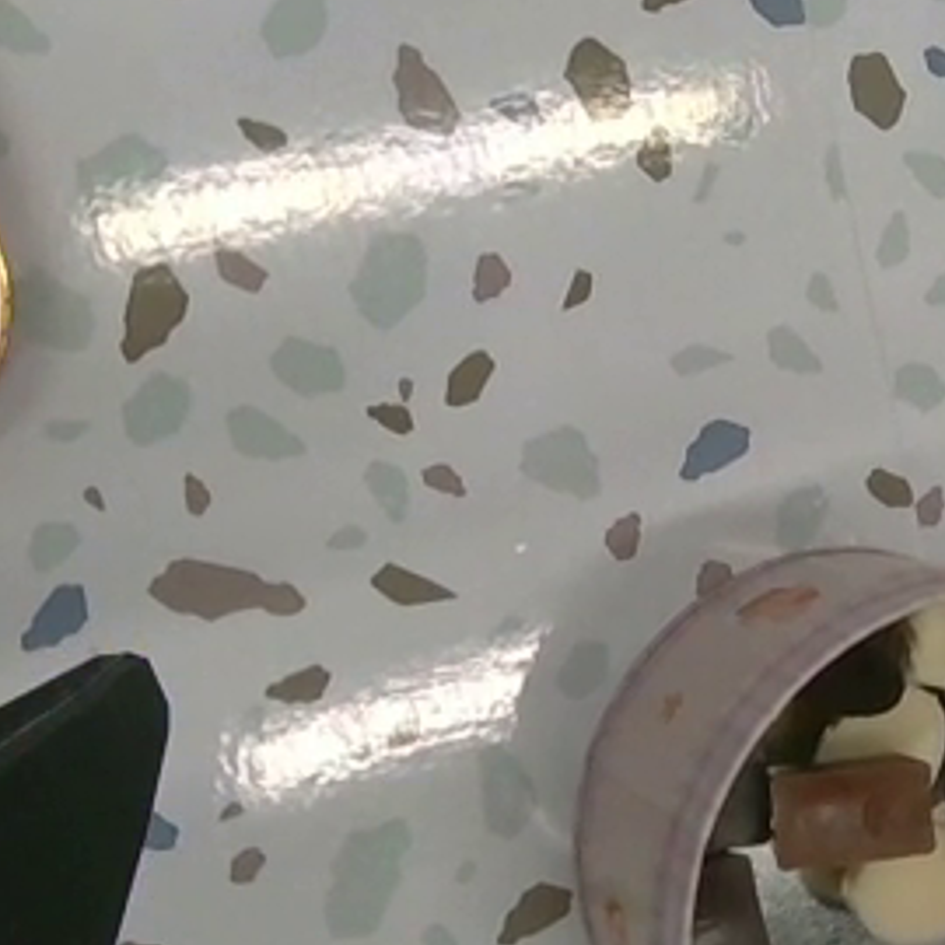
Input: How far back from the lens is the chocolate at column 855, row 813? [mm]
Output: About 296 mm.
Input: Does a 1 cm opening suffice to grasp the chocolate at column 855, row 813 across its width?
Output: no
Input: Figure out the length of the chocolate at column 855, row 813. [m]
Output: 0.035 m, roughly.
